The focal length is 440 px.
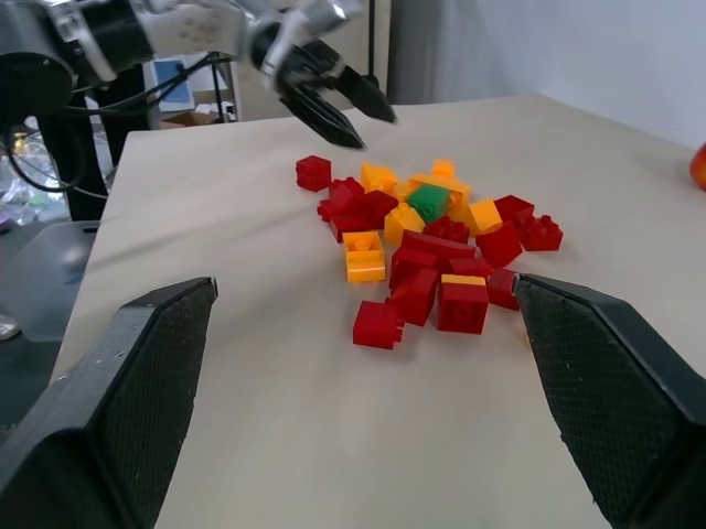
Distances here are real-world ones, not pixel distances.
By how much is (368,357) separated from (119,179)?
0.40 meters

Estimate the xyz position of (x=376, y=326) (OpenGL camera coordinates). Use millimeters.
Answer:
(19, -44, -290)

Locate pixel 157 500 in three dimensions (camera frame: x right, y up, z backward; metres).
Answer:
(-0.031, -0.039, -0.070)

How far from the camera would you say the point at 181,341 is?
0.08 metres

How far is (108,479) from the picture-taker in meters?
0.06

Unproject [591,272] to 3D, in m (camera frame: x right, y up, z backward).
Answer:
(0.205, -0.010, -0.363)

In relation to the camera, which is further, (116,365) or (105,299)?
(105,299)

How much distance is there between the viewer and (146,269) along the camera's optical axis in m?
0.37

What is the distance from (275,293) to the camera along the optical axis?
1.108 ft

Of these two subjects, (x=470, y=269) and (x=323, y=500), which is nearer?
(x=323, y=500)

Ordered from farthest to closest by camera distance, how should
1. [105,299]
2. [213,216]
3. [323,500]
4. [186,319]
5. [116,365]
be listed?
[213,216] → [105,299] → [323,500] → [186,319] → [116,365]

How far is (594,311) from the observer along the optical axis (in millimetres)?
74

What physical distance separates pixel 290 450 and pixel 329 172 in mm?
332

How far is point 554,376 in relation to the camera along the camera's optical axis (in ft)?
0.28

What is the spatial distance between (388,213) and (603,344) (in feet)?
1.08

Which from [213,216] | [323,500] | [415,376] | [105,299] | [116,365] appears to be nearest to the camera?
[116,365]

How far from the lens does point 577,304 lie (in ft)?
0.26

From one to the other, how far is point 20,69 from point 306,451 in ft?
1.05

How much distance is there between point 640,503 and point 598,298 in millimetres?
33

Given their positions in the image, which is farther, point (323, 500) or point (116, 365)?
point (323, 500)

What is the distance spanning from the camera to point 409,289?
0.31 meters

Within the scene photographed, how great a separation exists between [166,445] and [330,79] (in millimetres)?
372

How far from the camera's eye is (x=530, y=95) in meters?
0.85
